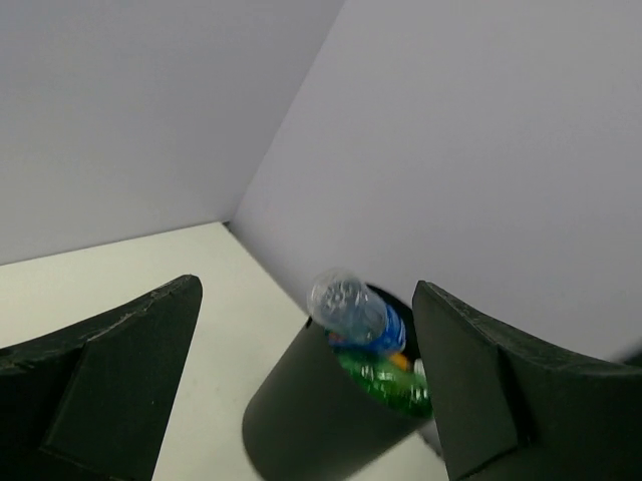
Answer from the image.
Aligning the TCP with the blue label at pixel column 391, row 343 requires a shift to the right.
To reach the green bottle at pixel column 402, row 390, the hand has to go right.
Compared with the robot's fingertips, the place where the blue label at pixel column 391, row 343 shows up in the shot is lower.
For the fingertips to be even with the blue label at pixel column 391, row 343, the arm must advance 127 millimetres.
